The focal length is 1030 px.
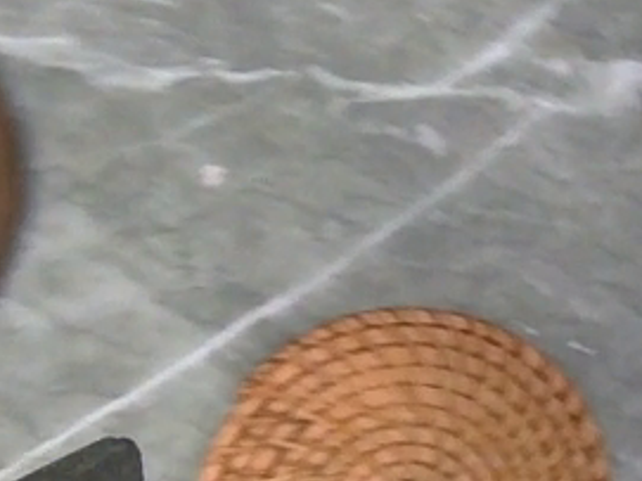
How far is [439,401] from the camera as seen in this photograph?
253 mm

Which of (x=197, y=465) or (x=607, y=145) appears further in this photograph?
(x=607, y=145)

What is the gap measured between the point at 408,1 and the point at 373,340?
0.277 feet

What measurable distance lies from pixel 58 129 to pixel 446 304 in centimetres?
10.0

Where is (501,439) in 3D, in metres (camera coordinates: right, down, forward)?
(0.046, 0.051, 0.256)

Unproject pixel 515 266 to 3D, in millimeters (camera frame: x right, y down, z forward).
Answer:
(50, 7, 263)

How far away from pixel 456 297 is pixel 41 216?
9.9cm

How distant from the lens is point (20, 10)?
24.6 centimetres

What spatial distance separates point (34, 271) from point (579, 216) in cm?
13.4

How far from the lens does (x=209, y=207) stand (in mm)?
251

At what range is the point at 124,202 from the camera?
0.812 ft

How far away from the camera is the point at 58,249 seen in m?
0.24

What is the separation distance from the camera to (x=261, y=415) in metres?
0.25

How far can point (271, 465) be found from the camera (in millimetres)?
245

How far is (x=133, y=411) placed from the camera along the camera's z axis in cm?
24.6

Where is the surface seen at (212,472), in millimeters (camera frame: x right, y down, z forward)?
(-25, 55, 243)

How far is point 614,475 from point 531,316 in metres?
0.05

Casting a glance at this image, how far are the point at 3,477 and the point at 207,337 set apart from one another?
55 millimetres

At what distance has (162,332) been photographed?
248mm
